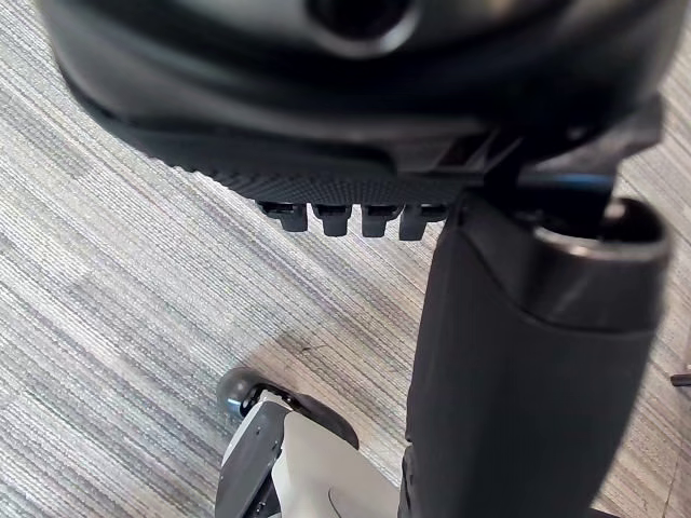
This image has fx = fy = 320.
What's the camera's distance to the surface at (4, 128)?
(A) 41.4 centimetres
(B) 64.8 centimetres
A
Which has the larger distance to the camera, the surface at (515, 471) or the surface at (131, 245)?
(A) the surface at (515, 471)
(B) the surface at (131, 245)
B
Find the real distance, not the image one, between the surface at (131, 245) and the surface at (13, 231).
(A) 13.8 centimetres
(B) 1.5 centimetres
(C) 6.5 centimetres
(D) 3.1 centimetres
A
What's the range from the camera to the surface at (13, 231)?
(A) 40.2 centimetres
(B) 74.8 centimetres
(C) 21.6 centimetres
A
Quick one: the surface at (230, 95) nearer the lens than the surface at (12, 490)?
(A) Yes
(B) No
A
Can you tell how far the surface at (121, 219) is from the camera?
(A) 43.4 centimetres
(B) 12.1 centimetres
(C) 22.9 centimetres
A
